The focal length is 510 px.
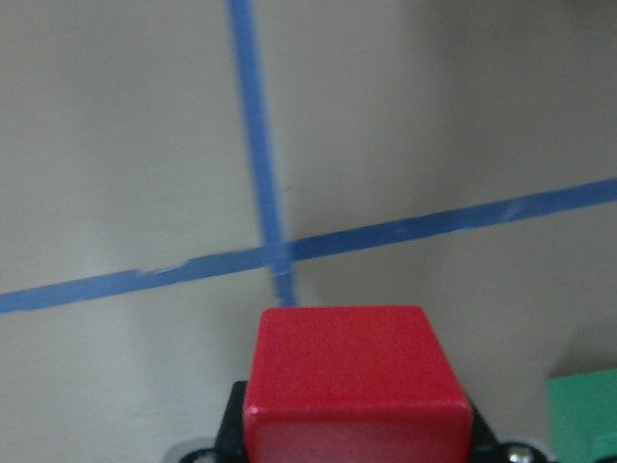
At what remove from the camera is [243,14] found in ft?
0.721

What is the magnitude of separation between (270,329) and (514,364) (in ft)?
0.495

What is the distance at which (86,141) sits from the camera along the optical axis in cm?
23.0

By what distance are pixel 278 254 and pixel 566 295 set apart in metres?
0.134

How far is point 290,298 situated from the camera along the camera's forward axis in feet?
0.791

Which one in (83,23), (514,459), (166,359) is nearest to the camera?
(514,459)

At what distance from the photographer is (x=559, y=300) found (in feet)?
0.782

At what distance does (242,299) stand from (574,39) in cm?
18.6

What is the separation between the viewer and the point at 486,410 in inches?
9.73

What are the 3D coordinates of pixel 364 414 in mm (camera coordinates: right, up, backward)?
(12, -40, -113)

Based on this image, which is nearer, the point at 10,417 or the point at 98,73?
the point at 98,73

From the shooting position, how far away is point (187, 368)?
24.8 cm

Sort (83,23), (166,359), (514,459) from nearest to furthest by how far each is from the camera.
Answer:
(514,459) → (83,23) → (166,359)

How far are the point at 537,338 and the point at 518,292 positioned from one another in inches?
0.94

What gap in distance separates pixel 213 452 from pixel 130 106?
6.53 inches

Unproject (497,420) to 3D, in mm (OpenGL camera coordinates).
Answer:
(91, -90, -248)

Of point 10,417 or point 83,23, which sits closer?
point 83,23

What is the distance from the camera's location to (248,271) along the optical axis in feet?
0.785

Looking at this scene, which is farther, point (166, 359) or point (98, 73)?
point (166, 359)

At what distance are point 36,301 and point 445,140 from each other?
0.205 m

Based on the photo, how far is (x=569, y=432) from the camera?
0.208 m

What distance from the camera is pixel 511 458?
10.7 cm

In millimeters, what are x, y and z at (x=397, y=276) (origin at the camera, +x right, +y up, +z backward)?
(41, -21, -238)
